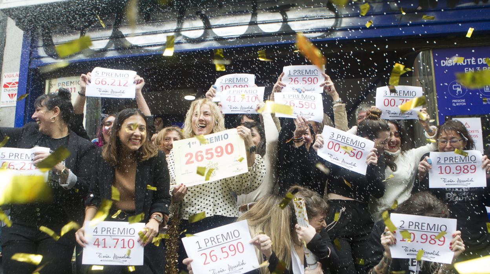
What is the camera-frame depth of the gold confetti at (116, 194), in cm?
286.5
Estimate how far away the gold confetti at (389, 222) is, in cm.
268.9
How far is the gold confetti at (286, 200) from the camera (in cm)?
267.4
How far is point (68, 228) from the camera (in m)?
3.14
